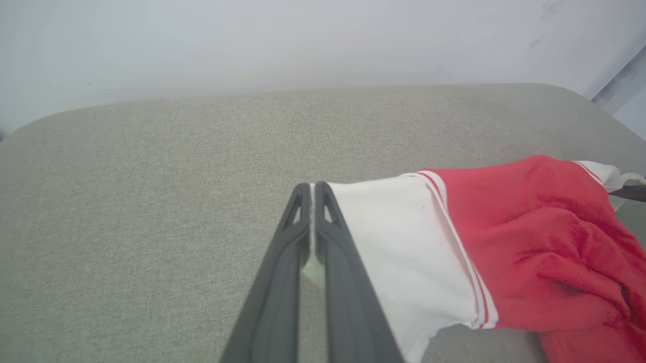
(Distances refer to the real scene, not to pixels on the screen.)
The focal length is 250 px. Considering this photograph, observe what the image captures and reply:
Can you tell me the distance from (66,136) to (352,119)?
1.295 feet

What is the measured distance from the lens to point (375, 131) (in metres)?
0.355

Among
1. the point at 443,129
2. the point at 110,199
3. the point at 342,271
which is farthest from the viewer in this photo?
the point at 443,129

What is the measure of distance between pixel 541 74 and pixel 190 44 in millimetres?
1005

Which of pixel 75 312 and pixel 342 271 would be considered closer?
pixel 342 271

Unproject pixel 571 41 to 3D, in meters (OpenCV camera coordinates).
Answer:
(0.736, -0.412, 0.678)

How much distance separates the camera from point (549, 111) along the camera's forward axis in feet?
1.475

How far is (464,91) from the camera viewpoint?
1.558 feet

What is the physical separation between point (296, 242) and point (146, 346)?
20.0 cm

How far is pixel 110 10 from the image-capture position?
0.407 meters

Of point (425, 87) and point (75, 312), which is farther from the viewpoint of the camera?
point (425, 87)

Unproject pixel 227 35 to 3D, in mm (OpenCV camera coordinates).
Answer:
(-194, -296, 484)

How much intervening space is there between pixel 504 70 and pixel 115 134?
0.946 m

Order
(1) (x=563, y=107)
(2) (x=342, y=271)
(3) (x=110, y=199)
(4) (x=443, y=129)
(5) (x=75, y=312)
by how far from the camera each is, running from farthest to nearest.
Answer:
(1) (x=563, y=107)
(4) (x=443, y=129)
(3) (x=110, y=199)
(5) (x=75, y=312)
(2) (x=342, y=271)

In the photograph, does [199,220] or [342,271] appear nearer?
[342,271]

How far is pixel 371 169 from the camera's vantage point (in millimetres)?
306

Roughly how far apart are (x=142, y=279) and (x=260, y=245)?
0.337 ft

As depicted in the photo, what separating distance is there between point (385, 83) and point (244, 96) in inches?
16.22

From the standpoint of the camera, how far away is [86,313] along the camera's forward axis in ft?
0.632

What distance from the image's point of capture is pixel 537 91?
0.511 metres

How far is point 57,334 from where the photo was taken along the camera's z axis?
7.19 inches

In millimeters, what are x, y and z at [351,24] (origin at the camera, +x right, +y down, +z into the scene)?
(62, -339, 520)

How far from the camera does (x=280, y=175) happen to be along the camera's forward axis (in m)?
0.289
